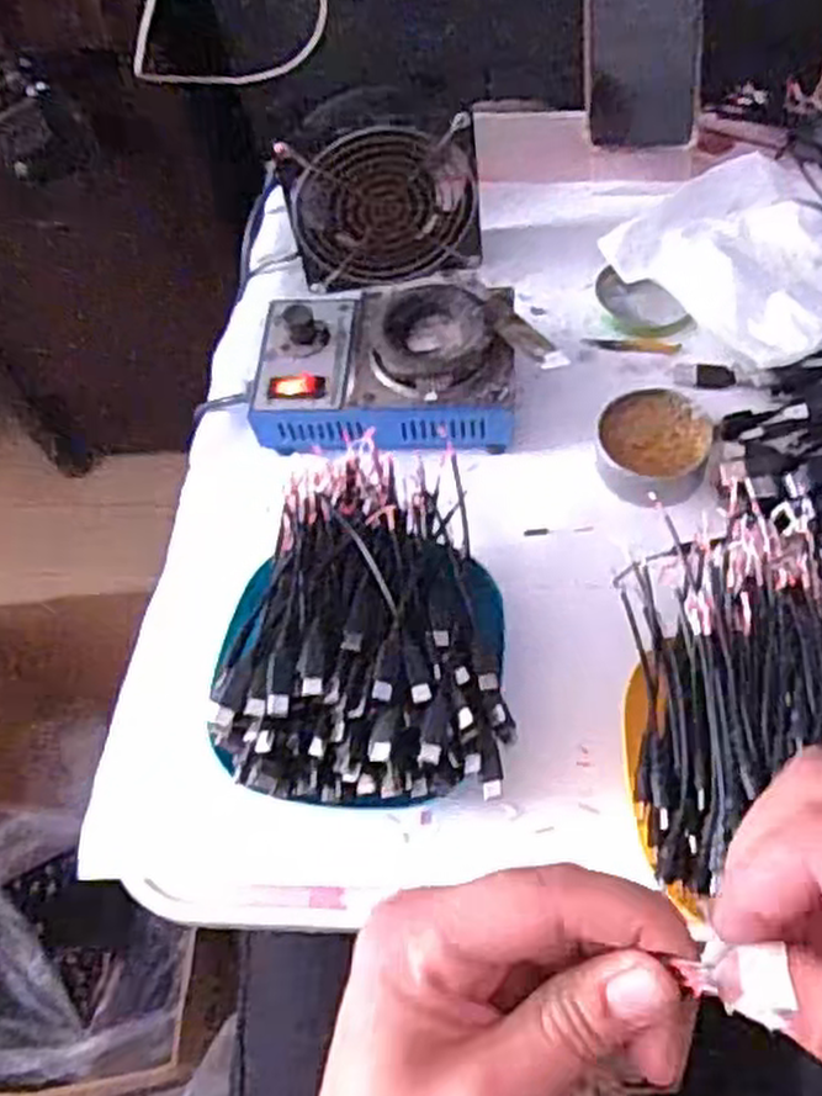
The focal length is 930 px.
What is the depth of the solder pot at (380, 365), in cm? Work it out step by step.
Edges: (257, 365), (515, 365)
Physical span ≈ 15.1 cm
Span in the image = 515 − 257 = 258 px
Distance from the camera = focal length × physical span ÷ span in the image = 930 × 15.1 ÷ 258 = 54.4 cm
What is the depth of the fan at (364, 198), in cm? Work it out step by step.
Edges: (287, 207), (479, 207)
Physical span ≈ 12.2 cm
Span in the image = 479 − 287 = 192 px
Distance from the camera = focal length × physical span ÷ span in the image = 930 × 12.2 ÷ 192 = 59.1 cm
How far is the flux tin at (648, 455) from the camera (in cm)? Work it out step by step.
Edges: (653, 388), (653, 505)
Physical span ≈ 6.6 cm
Span in the image = 505 − 388 = 117 px
Distance from the camera = focal length × physical span ÷ span in the image = 930 × 6.6 ÷ 117 = 52.5 cm
